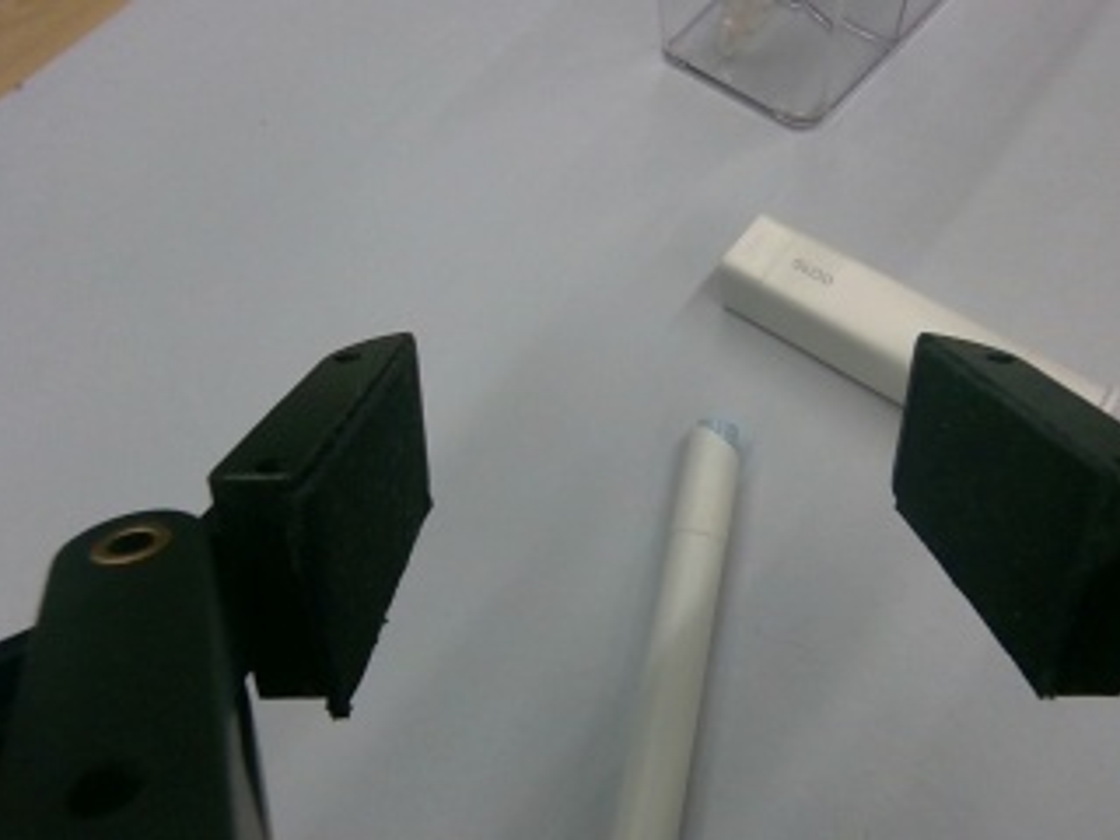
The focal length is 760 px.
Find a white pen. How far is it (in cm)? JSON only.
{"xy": [691, 614], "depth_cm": 16.2}
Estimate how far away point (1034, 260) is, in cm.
19.7
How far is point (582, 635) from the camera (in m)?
0.174
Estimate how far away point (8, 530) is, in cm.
20.6
